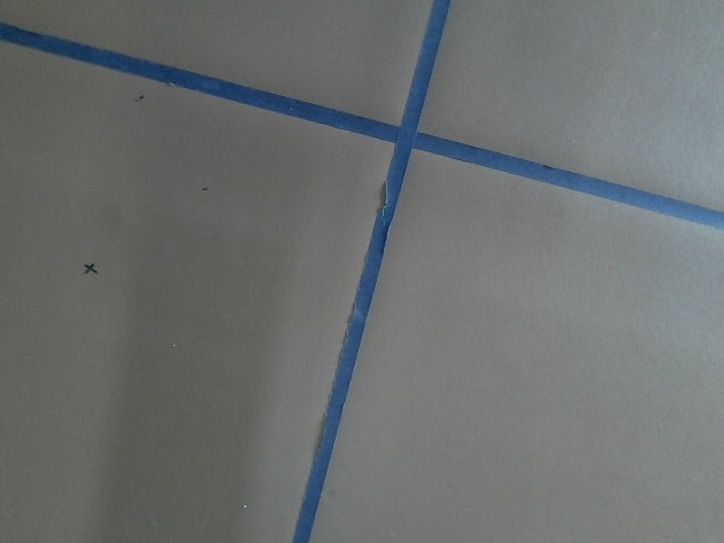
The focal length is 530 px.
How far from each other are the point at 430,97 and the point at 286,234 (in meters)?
0.120

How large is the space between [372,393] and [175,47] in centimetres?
24.1

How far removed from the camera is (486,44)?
31.8 centimetres

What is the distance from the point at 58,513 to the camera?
13.25 inches

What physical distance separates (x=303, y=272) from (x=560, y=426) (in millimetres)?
192

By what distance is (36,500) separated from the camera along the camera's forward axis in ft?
1.101

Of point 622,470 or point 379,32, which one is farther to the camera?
point 622,470

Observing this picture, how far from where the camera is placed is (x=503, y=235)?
328 millimetres

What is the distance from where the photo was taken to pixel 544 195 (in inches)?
12.85

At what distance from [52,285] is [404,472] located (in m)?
0.248

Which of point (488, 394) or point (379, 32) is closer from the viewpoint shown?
point (379, 32)

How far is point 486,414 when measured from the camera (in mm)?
338

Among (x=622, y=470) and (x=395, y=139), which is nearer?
(x=395, y=139)

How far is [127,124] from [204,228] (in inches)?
3.00

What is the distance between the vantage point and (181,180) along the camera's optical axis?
1.050 ft

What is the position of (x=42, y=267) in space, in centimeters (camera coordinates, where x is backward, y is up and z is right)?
(-32.3, 0.2, -19.4)

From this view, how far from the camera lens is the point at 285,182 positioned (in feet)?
1.055

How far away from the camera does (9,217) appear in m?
0.319

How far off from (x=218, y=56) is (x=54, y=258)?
0.516 feet

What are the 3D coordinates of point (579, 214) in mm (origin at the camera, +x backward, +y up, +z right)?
(-328, 35, 135)

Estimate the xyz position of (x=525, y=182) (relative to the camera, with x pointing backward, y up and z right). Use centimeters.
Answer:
(-32.5, 5.5, 10.0)
